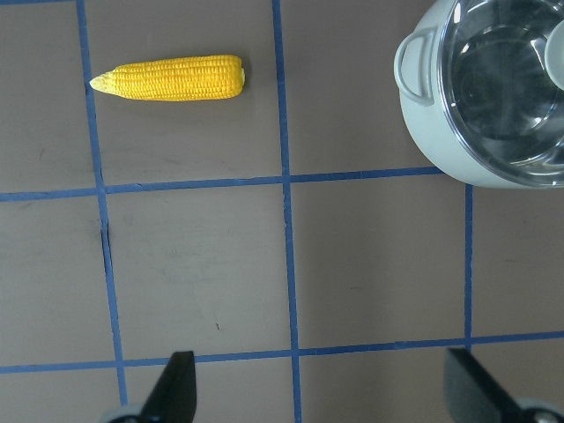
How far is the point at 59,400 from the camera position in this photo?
21.89 inches

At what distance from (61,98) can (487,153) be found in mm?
497

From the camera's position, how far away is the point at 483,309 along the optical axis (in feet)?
1.81

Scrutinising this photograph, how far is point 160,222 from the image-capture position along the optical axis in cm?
52.8

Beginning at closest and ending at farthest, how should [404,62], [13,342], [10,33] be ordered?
[404,62] < [10,33] < [13,342]

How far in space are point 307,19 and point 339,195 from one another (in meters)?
0.22

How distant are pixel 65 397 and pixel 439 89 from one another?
1.988 feet

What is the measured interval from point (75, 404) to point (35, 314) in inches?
5.36

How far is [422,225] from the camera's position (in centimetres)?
53.4

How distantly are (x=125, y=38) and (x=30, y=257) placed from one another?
307 mm

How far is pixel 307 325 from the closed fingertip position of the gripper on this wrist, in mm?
401

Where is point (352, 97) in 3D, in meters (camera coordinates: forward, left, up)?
(0.512, -0.084, 0.143)

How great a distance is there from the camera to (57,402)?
556 mm

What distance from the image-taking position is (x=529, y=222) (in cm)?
53.7

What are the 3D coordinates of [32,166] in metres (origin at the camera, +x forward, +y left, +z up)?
(0.516, 0.322, 0.057)

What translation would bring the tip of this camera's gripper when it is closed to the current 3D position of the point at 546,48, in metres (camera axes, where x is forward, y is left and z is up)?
(0.199, -0.219, 0.202)

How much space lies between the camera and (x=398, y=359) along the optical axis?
55.8 centimetres

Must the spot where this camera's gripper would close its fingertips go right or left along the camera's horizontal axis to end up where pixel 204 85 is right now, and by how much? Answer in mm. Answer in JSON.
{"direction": "left", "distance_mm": 104}

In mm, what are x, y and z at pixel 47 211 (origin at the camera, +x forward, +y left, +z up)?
(523, 307, 0)

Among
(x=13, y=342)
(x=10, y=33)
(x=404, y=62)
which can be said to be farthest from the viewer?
(x=13, y=342)

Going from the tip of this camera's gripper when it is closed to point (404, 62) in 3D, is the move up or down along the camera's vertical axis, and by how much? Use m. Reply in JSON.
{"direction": "up", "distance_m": 0.215}

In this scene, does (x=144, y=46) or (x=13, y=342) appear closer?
(x=144, y=46)

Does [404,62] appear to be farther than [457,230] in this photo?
No

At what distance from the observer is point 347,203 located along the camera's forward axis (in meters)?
0.53

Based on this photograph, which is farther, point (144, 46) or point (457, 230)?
point (457, 230)

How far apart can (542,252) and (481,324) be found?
0.412 ft

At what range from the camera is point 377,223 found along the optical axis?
1.749ft
